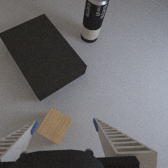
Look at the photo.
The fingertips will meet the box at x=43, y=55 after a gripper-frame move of 6.4 cm left, 8.3 cm up and 19.6 cm forward.
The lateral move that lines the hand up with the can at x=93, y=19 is 6.1 cm right.
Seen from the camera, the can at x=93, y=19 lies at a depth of 31.8 cm.
